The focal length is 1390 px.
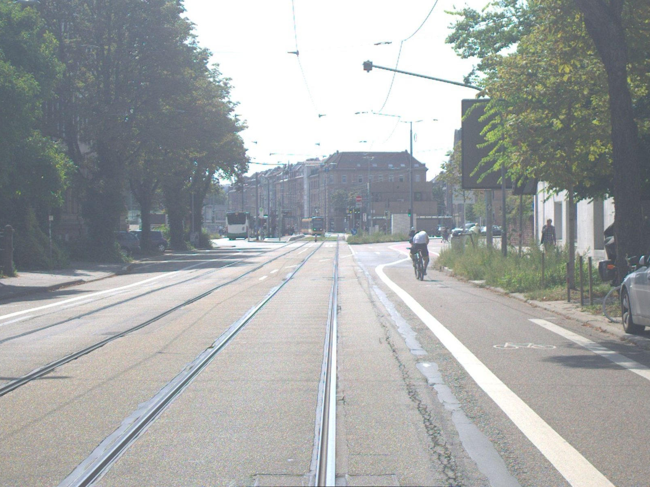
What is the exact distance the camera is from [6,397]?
12.7m

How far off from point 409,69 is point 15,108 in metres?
11.5

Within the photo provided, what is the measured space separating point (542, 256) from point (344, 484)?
27.3 meters

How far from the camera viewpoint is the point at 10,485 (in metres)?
8.29

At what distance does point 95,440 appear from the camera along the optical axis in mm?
10027

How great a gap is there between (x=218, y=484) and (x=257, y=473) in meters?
0.36

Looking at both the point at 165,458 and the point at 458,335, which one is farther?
the point at 458,335

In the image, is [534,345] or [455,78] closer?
[534,345]

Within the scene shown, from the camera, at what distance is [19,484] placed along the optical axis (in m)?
8.27

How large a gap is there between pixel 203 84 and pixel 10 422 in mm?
58292

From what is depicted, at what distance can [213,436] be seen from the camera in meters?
10.1

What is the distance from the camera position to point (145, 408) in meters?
11.8

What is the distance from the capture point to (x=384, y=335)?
19.2m

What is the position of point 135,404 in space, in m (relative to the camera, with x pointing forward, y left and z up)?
(12.14, 1.65, -1.39)

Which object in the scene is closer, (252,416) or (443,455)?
(443,455)

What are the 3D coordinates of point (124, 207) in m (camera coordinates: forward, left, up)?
(67.32, 9.70, 1.75)

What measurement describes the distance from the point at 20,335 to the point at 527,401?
33.4ft

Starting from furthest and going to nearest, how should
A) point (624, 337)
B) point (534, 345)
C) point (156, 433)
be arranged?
point (624, 337) > point (534, 345) > point (156, 433)

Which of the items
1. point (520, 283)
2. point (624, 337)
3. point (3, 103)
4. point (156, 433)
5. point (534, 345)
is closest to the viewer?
point (156, 433)

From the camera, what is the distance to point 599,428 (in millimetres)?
10599

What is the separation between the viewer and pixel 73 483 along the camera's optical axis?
8468 mm

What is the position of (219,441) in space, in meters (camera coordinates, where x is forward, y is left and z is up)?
(9.80, 0.75, -1.39)

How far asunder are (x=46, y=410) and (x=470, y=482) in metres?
4.52
